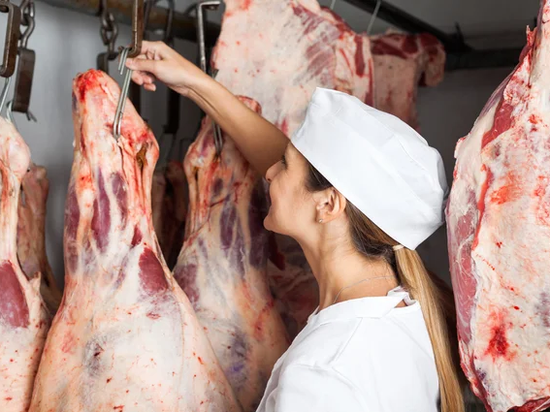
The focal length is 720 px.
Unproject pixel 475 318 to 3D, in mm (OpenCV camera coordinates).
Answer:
(390, 219, 1408)

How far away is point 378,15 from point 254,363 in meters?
1.31

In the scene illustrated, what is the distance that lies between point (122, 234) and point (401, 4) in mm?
1847

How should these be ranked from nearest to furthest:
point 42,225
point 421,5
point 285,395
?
point 285,395, point 42,225, point 421,5

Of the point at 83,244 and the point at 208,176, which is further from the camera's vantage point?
the point at 208,176

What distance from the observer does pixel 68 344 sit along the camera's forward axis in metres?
1.50

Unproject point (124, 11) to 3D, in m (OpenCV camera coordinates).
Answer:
(-0.40, -0.52, 1.92)

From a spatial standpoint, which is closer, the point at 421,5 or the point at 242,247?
the point at 242,247

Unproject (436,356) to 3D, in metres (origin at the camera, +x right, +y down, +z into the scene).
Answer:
(0.33, 0.31, 1.50)

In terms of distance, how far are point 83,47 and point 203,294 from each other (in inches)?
36.2

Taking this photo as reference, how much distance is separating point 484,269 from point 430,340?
218 millimetres

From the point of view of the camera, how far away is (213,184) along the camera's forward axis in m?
1.84

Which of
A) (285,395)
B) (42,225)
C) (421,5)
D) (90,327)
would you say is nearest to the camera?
(285,395)

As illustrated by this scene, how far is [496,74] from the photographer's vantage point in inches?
110

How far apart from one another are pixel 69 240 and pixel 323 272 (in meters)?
0.56

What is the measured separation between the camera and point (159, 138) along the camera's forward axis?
2.38 meters

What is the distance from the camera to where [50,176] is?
2.09 m

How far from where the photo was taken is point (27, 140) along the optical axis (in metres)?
2.03

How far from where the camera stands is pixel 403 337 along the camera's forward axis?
142 centimetres

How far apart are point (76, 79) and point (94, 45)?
677 mm

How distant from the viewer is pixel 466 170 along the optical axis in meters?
1.40

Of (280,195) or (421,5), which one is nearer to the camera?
(280,195)

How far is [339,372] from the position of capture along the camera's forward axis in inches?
50.1
